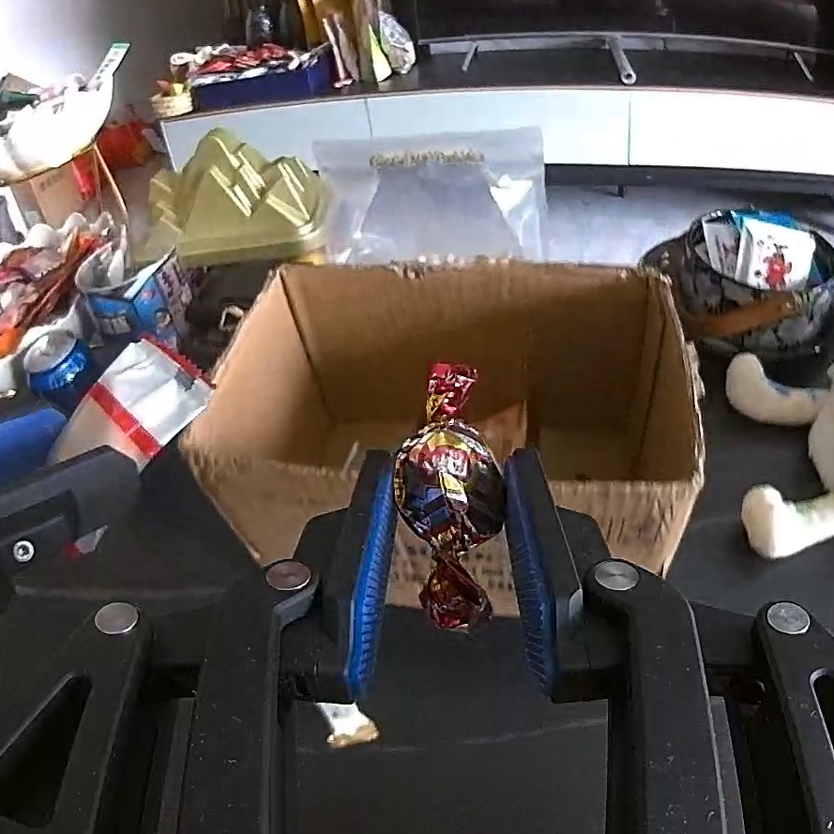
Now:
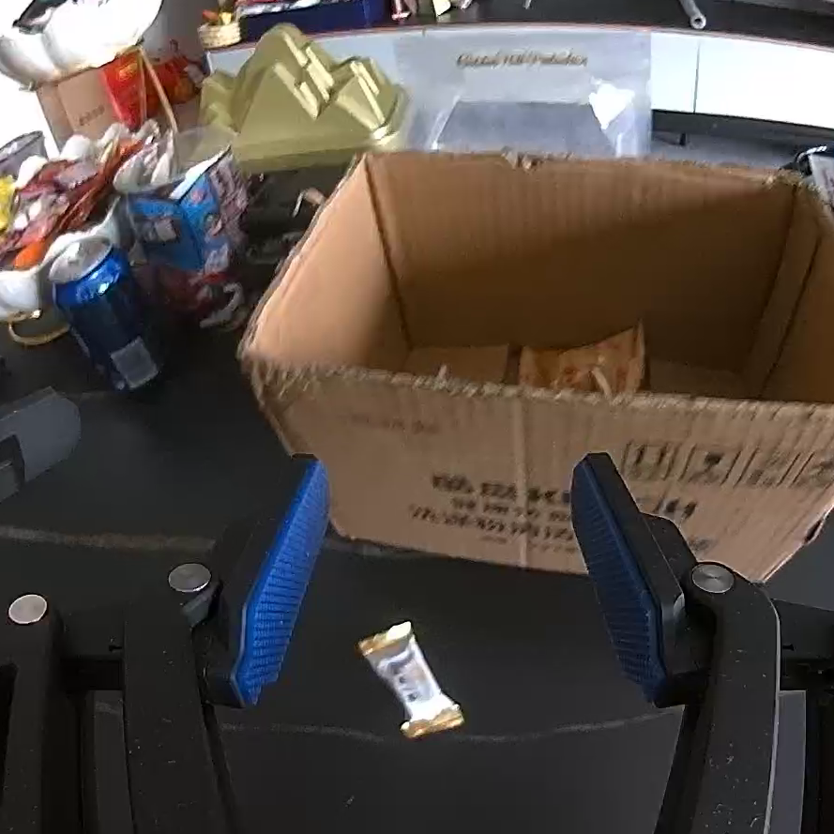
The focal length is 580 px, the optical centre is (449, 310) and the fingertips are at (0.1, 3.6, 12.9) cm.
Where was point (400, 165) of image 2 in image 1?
[310, 277]
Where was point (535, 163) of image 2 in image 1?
[418, 273]
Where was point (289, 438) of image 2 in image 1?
[224, 509]
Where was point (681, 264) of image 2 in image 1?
[553, 348]
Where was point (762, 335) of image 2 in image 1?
[635, 402]
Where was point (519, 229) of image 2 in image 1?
[411, 325]
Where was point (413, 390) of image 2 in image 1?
[302, 476]
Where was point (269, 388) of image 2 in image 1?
[203, 472]
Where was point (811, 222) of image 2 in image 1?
[658, 312]
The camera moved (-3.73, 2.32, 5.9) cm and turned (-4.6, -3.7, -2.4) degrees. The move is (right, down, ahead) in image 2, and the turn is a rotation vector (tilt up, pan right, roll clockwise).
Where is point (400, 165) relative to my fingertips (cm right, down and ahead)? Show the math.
In image 1: (310, 277)
Lens distortion: small
With the camera's turn undone = (310, 277) rotated by (4.6, 3.7, 2.4) degrees = (351, 226)
Shift in y = 226 - 165 = 61 px
Pixels from centre = 226 - 310 = -84 px
Depth = (focal length * move down - pixels from centre * move ahead) / shift = (580 * 2.32 - (-84) * 5.9) / 61 = (1345.6 - (-495.6)) / 61 = 1841.2 / 61 = 30.2 cm
Right of the camera = (x - centre x) * depth / focal length = (400 - 449) * 30.2 / 580 = -2.6 cm
Down from the camera = (y - centre y) * depth / focal length = (165 - 310) * 30.2 / 580 = -7.5 cm
From the fingertips = (right, down, depth) - fingertips = (-2.6, -7.5, 30.2) - (0.1, 3.6, 12.9) = (-2.7, -11.1, 17.3) cm
If I closed now, would that point be between the fingertips? no
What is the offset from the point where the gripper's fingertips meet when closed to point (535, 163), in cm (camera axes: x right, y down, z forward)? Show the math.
In image 1: (418, 273)
Lens distortion: small
With the camera's turn undone = (418, 273) rotated by (4.6, 3.7, 2.4) degrees = (458, 225)
Shift in x = 458 - 535 = -77 px
Pixels from centre = 458 - 449 = 9 px
Depth = (focal length * move right - pixels from centre * move ahead) / shift = (580 * (-3.73) - 9 * 5.9) / (-77) = (-2163.4 - 53.1) / (-77) = -2216.5 / (-77) = 28.8 cm
Right of the camera ~ 4.4 cm
Down from the camera ~ -7.5 cm
From the fingertips = (right, down, depth) - fingertips = (4.4, -7.5, 28.8) - (0.1, 3.6, 12.9) = (4.3, -11.1, 15.9) cm
If I closed now, would that point be between the fingertips? no
